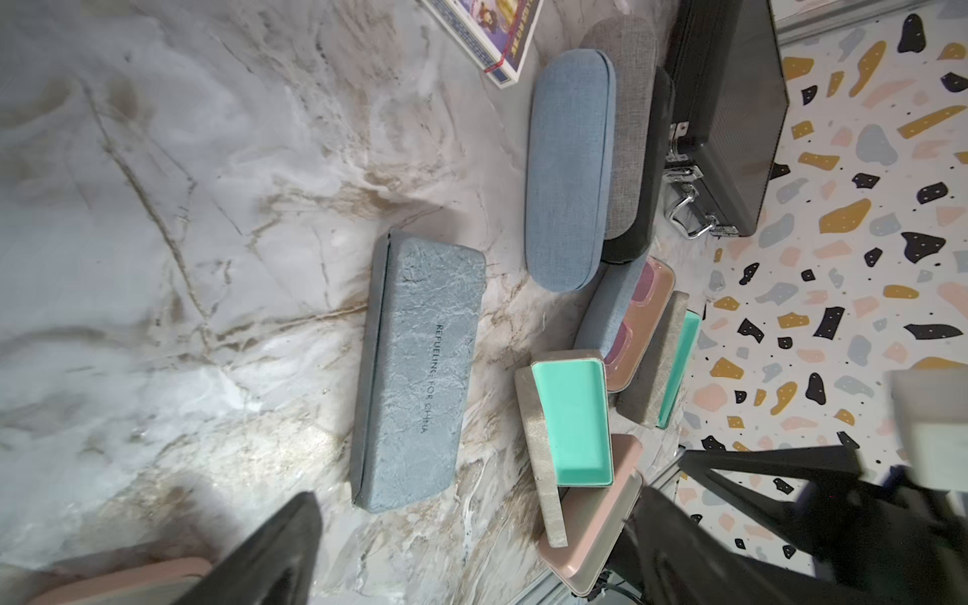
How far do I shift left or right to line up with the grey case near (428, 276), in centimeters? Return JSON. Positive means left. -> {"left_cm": 2.8}
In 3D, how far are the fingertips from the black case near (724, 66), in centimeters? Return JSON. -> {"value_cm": 44.7}
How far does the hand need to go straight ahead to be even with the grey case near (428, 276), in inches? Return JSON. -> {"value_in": 4.8}
